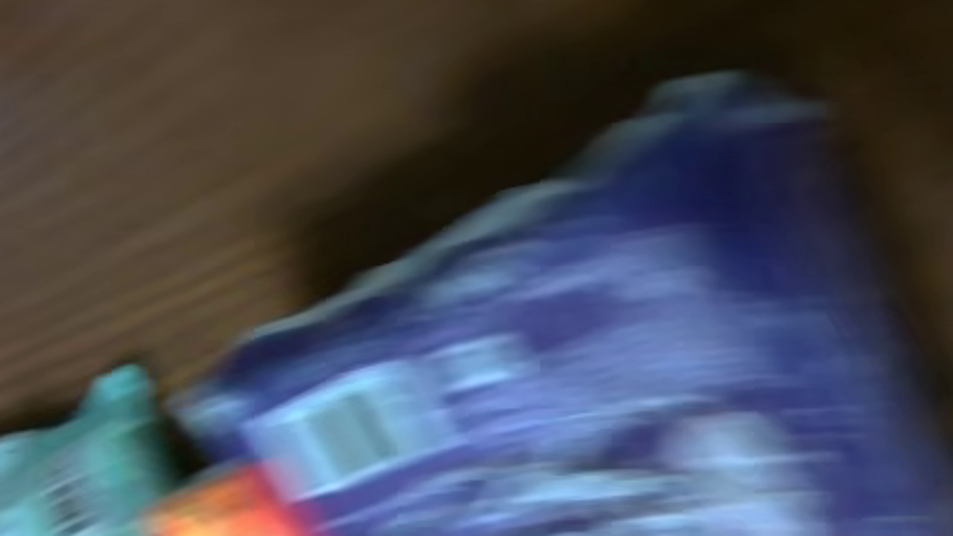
(1) If I exchange the positions of the pale green packet at <32, 523> and the barcode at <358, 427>, which way does the pale green packet at <32, 523> travel in this photo, right or left?
Solution: right
(2) Is a leftward move in the image the correct choice for getting from the barcode to the pale green packet at <32, 523>?
Solution: yes
(3) If you swept your eyes up from the bottom edge of the picture, which of the barcode or the pale green packet at <32, 523> would you come to first?
Solution: the pale green packet
